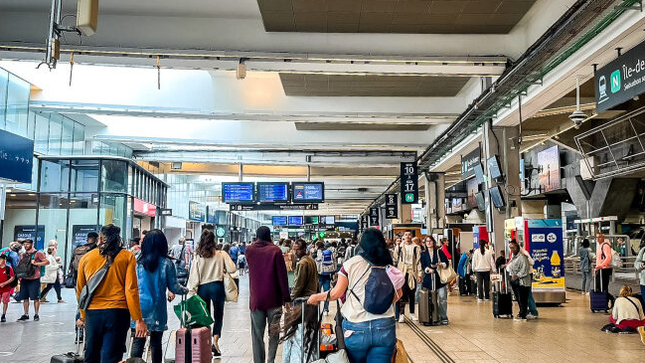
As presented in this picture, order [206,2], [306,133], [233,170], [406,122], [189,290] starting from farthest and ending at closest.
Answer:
[233,170]
[306,133]
[406,122]
[206,2]
[189,290]

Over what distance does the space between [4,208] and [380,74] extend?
51.0 feet

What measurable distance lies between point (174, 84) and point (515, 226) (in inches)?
392

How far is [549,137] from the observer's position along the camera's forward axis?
1932cm

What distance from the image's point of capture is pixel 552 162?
24369 mm

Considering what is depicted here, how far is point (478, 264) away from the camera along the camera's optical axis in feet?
48.4

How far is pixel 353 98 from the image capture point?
1590cm

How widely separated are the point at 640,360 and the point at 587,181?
16.4 metres

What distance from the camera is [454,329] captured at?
10.1 m

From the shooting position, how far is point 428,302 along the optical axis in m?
10.7

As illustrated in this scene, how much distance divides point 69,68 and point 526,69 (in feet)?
38.1

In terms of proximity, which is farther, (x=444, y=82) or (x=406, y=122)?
(x=406, y=122)

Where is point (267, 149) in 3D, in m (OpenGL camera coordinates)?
(-2.22, 1.30, -23.21)

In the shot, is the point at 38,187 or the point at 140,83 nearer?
the point at 140,83

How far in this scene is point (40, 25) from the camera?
10495 millimetres

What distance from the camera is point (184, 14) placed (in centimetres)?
1047

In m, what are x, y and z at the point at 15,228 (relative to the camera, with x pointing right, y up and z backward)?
(-12.01, -1.84, -22.69)

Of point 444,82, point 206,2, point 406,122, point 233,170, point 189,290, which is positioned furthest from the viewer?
point 233,170

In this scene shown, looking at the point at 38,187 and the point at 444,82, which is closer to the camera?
the point at 444,82

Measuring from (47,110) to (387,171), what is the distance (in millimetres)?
17272

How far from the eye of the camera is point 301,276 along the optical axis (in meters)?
7.02

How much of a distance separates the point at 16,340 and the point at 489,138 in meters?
11.7

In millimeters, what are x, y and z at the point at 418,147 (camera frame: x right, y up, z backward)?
(3731, 1303, -21602)
